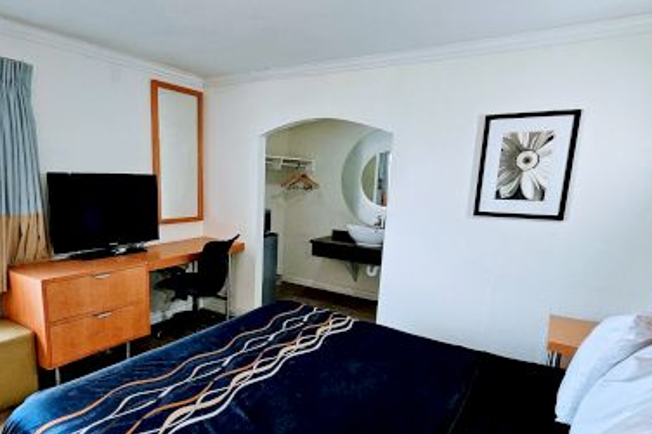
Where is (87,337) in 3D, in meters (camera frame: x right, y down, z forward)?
(-1.62, 0.81, 2.48)

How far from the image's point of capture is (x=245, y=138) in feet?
12.9

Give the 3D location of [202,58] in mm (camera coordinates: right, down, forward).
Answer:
(-1023, -1249, 3334)

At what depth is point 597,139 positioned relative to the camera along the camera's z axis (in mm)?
2811

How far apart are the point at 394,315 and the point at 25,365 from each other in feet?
8.80

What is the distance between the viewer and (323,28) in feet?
9.03

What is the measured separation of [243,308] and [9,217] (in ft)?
7.53

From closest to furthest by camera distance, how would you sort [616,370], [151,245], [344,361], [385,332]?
1. [616,370]
2. [344,361]
3. [385,332]
4. [151,245]

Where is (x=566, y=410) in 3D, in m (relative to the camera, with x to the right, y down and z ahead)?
(0.83, 0.69, 1.50)

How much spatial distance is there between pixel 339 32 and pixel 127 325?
248 cm

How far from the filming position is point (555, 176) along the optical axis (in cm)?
290

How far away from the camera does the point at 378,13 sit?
2533 millimetres

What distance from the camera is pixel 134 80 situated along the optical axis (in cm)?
340

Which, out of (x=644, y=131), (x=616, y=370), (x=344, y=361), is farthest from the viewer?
(x=644, y=131)

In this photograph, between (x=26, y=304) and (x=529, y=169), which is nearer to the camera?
(x=26, y=304)

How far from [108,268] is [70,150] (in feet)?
3.28

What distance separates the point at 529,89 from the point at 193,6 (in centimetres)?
215

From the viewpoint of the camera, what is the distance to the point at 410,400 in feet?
5.13

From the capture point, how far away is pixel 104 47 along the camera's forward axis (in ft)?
9.98

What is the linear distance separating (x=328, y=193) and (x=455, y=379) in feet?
12.2

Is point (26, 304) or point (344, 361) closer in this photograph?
point (344, 361)

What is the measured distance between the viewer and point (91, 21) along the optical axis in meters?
2.54

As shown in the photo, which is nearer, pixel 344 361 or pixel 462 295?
pixel 344 361
